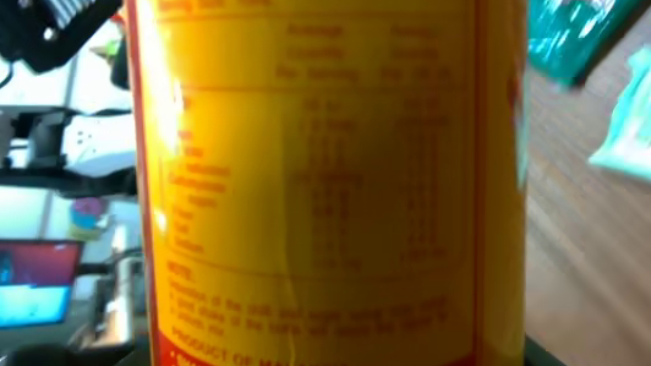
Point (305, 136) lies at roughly 5.1 centimeters from the camera.
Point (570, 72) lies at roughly 29.0 centimeters from the camera.
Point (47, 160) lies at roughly 45.0 centimeters from the camera.
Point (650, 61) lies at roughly 23.7 centimeters from the camera.
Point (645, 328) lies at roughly 24.6 centimeters from the camera.
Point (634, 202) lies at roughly 25.7 centimeters from the camera.
